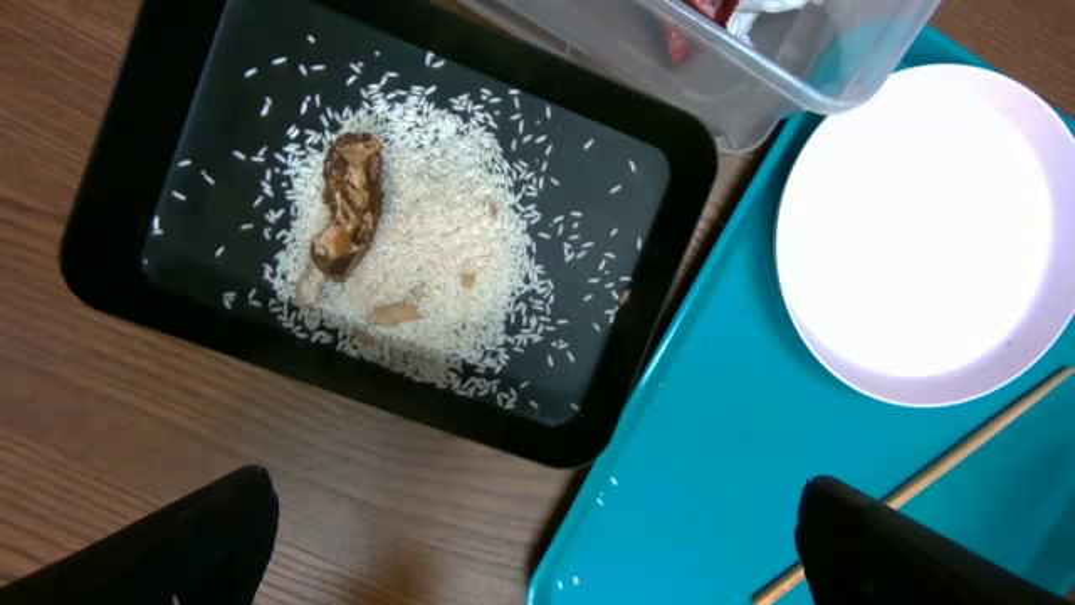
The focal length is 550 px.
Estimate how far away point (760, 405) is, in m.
0.319
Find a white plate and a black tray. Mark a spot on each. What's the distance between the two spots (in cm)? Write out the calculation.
White plate: at (916, 237), depth ≈ 31.2 cm
Black tray: at (204, 160), depth ≈ 27.9 cm
Difference across the image ≈ 39.2 cm
Depth difference = 31.2 − 27.9 = 3.3 cm
Total distance = √(difference across the image² + depth difference²) = √(39.2² + 3.3²) = 39.3 cm
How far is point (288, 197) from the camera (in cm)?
28.3
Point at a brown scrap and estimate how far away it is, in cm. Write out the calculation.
Pixel: (348, 200)
Opposite edges: (338, 277), (361, 132)
Size in pixels = √((361 − 338)² + (277 − 132)²) = 147 px
True size ≈ 7.2 cm
Distance = focal length × true size / size in pixels = 550 × 7.2 / 147 = 26.9 cm
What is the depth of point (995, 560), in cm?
34.2
